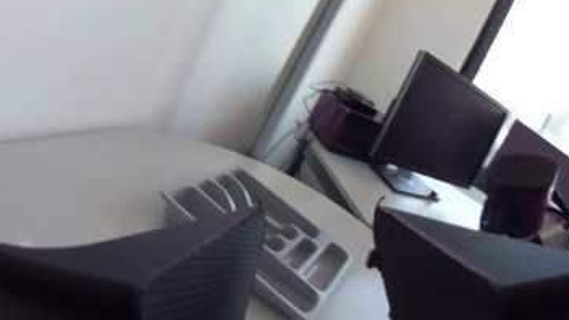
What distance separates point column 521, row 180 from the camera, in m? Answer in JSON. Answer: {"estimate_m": 0.24}
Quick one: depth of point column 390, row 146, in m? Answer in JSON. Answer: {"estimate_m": 1.37}
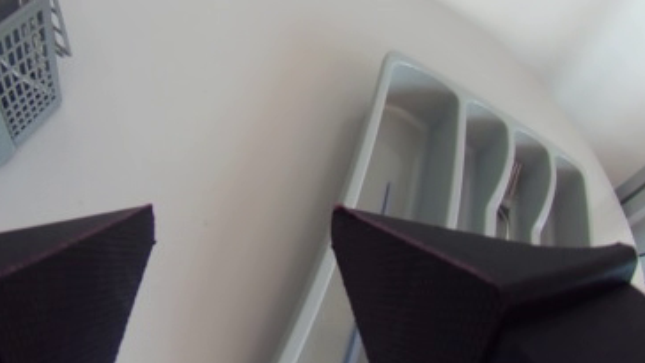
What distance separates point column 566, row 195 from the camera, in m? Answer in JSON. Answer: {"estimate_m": 0.41}
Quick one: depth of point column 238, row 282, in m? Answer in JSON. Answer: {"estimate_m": 0.27}
